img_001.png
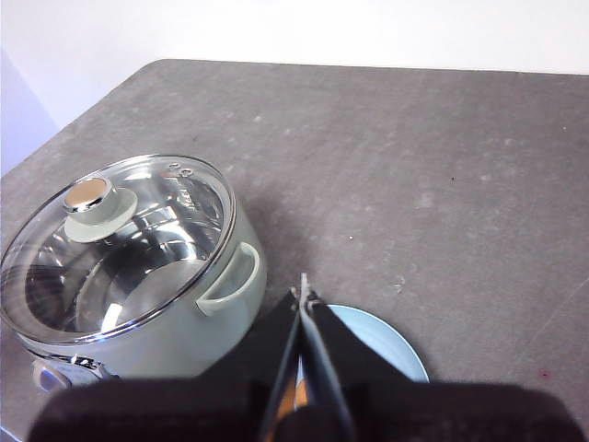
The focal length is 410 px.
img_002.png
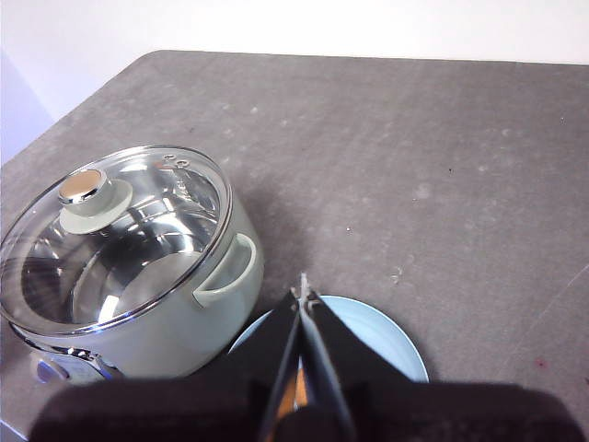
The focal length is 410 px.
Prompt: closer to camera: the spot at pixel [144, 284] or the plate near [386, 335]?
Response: The plate near [386, 335].

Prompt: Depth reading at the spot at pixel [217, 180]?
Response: 0.443 m.

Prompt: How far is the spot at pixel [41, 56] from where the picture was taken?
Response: 1.268 m.

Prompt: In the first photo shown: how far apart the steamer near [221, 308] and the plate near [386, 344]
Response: 0.164 m.

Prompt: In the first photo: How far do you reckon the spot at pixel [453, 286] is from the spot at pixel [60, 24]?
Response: 1.221 m.

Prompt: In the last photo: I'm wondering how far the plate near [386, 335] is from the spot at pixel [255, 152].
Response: 0.380 m.

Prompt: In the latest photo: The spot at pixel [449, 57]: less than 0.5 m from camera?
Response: Nope.

